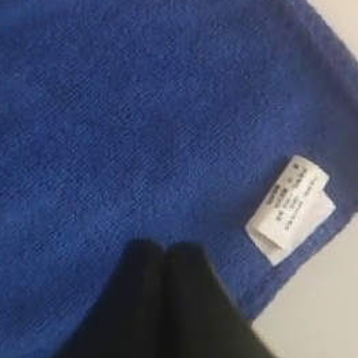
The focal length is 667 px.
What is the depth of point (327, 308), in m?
0.203
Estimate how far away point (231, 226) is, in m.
0.193
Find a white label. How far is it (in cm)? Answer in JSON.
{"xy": [289, 208], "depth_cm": 19.8}
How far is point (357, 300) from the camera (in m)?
0.206
